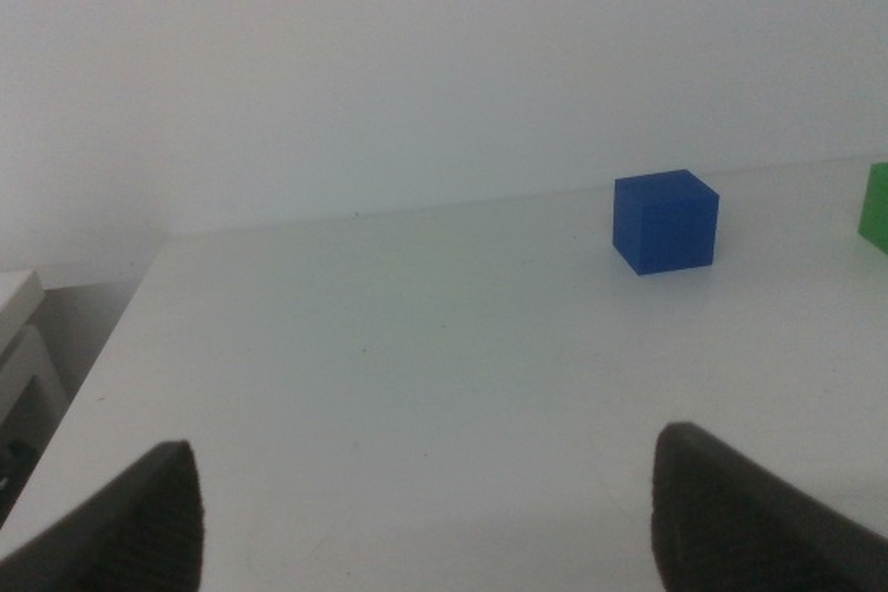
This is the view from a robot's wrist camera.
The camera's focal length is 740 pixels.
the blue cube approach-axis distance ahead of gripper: 36.7 cm.
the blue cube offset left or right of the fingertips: Right: 16.3 cm.
